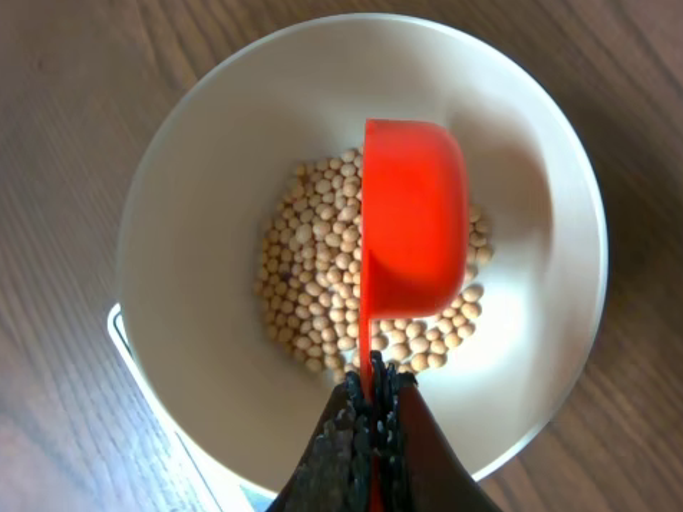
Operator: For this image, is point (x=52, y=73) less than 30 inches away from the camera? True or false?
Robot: true
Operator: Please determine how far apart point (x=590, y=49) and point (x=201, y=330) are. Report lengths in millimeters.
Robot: 243 millimeters
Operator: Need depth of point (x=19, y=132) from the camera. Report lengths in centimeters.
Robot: 33.1 centimeters
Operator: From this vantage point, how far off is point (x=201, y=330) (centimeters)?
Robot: 19.6 centimeters
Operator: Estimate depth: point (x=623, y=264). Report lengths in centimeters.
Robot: 22.5 centimeters
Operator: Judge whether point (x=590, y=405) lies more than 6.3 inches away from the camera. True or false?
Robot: true
